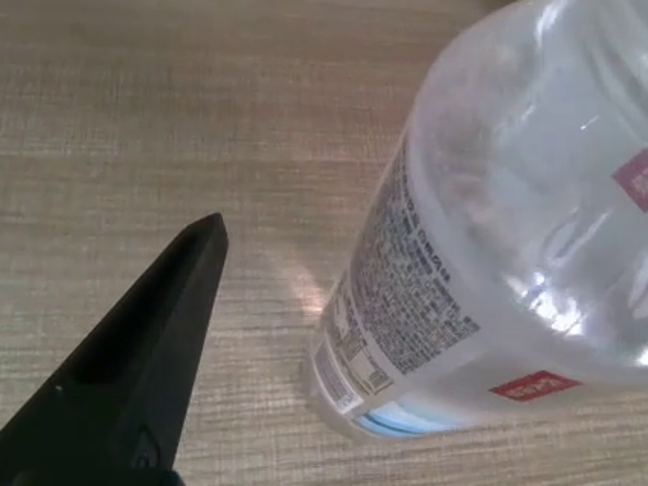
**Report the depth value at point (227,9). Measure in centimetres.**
25.8 cm.

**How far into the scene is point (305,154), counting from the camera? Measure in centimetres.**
22.9 cm.

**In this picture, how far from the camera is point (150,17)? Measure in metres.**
0.249 m.

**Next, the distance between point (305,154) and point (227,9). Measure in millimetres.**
93 mm.

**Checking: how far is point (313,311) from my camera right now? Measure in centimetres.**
19.9 cm.

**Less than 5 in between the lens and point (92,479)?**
Yes.

